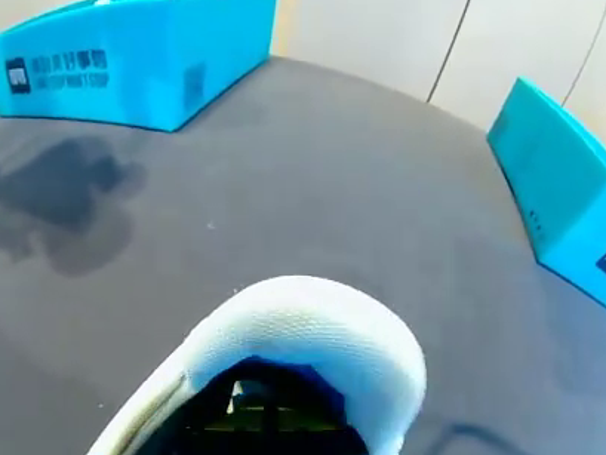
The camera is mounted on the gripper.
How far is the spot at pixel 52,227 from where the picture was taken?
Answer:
0.18 m
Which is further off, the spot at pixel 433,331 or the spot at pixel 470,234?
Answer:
The spot at pixel 470,234
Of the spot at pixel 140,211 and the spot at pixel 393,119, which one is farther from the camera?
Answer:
The spot at pixel 393,119
